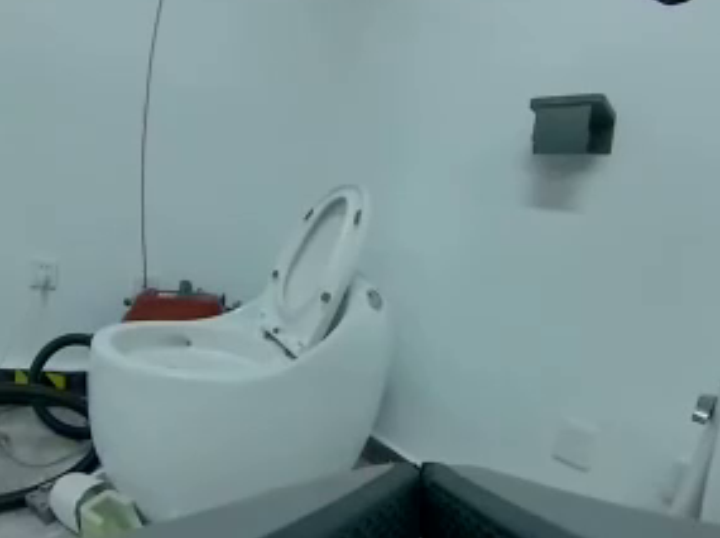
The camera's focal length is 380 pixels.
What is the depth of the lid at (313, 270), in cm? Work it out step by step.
Real span ≈ 43.7 cm
Endpoints: (283, 346), (348, 187)
Apparent span = √((348 − 283)² + (346 − 187)²) = 172 px
Distance from the camera = focal length × real span ÷ apparent span = 380 × 43.7 ÷ 172 = 96.5 cm
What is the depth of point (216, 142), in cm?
132.7
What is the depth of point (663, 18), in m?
0.768
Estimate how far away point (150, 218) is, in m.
1.212
